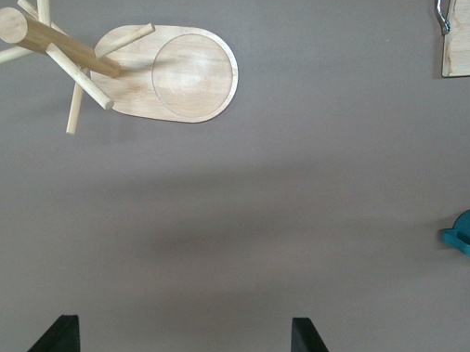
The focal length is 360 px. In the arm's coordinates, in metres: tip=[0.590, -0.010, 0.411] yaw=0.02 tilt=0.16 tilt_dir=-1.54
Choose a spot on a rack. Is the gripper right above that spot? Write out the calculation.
Rack: pixel (179, 72)
Going straight down, the gripper lands at: (202, 163)
Gap right in the image ≈ -0.031 m
Gap up in the image ≈ 0.138 m
Image right, in the arm's axes = (cos(yaw), sin(yaw)) = (cos(0.02), sin(0.02)) = (1.000, 0.020)
Image up, in the arm's axes = (-sin(yaw), cos(yaw)) = (-0.020, 1.000)
Move = gap right * image right + gap up * image up = -0.031 * (1.000, 0.020) + 0.138 * (-0.020, 1.000) = (-0.034, 0.137) m
Target = tip + move = (0.590, -0.010) + (-0.034, 0.137) = (0.556, 0.127) m
Length of the move = sqrt((-0.034)^2 + 0.137^2) = 0.141 m
Lined up (within 0.02 m)? 0.141 >= 0.02, so no
